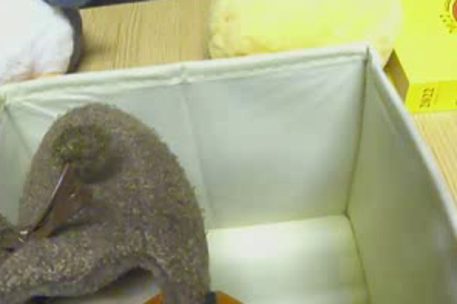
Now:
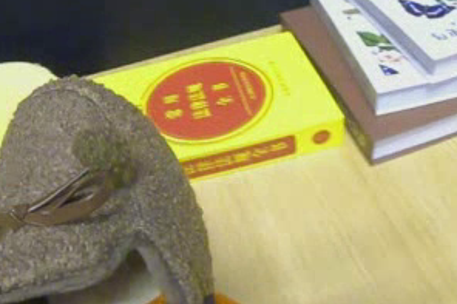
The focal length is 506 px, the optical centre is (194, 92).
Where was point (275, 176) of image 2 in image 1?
out of view
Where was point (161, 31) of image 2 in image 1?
out of view
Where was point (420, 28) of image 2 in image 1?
out of view
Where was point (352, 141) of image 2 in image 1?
out of view
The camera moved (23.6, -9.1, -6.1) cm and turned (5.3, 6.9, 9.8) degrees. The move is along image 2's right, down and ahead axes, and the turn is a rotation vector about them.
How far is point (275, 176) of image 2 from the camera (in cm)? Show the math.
Same point in image 1: out of view, so can't triangulate
Estimated depth ≈ 47.2 cm
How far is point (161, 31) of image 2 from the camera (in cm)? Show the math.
Same point in image 1: out of view, so can't triangulate
Estimated depth ≈ 72.1 cm
